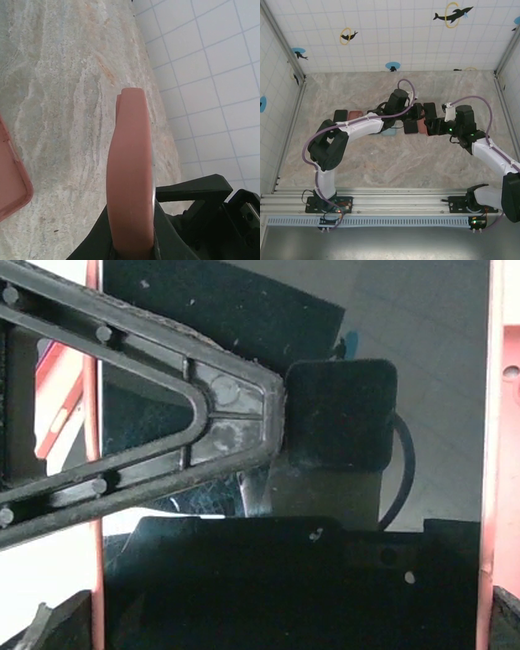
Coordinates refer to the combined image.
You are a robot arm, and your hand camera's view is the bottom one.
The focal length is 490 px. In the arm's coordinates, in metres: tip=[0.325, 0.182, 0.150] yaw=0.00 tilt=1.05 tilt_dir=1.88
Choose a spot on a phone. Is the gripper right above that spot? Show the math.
Phone: pixel (299, 301)
Spot straight below the gripper: (289, 614)
Offset right in the picture ≈ 0.018 m
Offset up in the picture ≈ 0.048 m
Picture right, in the arm's axes = (cos(yaw), sin(yaw)) = (cos(0.00), sin(0.00)) = (1.000, 0.000)
Picture up, in the arm's axes = (-sin(yaw), cos(yaw)) = (0.000, 1.000)
Move = offset right × picture right + offset up × picture up = 0.018 × (1.000, 0.000) + 0.048 × (0.000, 1.000) = (0.018, 0.048) m
New position = tip + move = (0.325, 0.182) + (0.018, 0.048) = (0.343, 0.230) m
Length of the move = √(0.018² + 0.048²) = 0.051 m
Lined up (within 0.02 m)? 0.051 ≥ 0.02, so no
